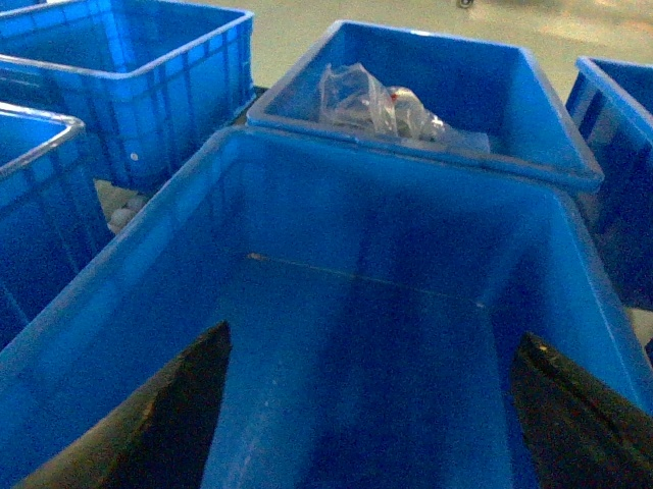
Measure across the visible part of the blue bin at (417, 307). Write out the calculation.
Actual size ≈ 33.5 cm
Edges: (49, 306), (621, 309)
Size in pixels = √((621 - 49)² + (309 - 306)²) = 572 px
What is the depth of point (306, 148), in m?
0.397
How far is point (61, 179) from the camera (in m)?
0.367
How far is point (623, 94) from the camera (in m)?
0.565
